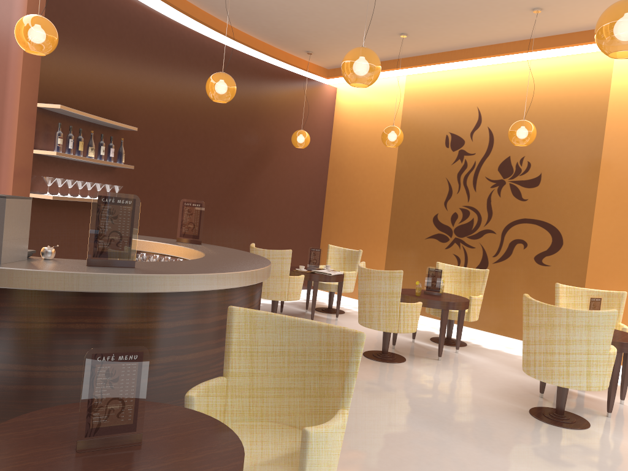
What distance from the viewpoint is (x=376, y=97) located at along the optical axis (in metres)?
9.23

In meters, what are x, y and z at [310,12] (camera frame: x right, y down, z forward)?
(-0.05, -2.80, 6.83)

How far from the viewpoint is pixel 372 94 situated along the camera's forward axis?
928 cm

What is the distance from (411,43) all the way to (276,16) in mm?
1912

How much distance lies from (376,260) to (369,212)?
0.84m

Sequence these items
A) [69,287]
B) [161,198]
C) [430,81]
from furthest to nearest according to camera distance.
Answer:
[430,81] → [161,198] → [69,287]

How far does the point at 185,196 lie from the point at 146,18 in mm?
2326

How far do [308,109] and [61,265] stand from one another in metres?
7.04

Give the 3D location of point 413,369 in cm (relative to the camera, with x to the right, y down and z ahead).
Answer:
(104, 140, 566)

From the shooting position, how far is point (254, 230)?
8.81 m

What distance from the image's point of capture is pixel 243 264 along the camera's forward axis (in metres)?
3.84

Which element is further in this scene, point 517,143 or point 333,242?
point 333,242

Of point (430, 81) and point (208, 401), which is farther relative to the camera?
point (430, 81)

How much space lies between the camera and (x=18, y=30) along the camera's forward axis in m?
4.00

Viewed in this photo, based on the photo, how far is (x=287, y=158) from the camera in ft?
30.2

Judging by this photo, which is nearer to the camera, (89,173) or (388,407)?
(388,407)

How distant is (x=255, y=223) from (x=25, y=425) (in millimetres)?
6960

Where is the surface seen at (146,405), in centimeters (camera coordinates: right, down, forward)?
(-68, 68, 219)

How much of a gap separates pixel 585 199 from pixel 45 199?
623cm

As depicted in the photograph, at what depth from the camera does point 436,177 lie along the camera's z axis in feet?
27.3

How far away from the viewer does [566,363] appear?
429 centimetres

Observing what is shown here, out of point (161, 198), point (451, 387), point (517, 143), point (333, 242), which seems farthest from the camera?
point (333, 242)

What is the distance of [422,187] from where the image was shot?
8496 mm
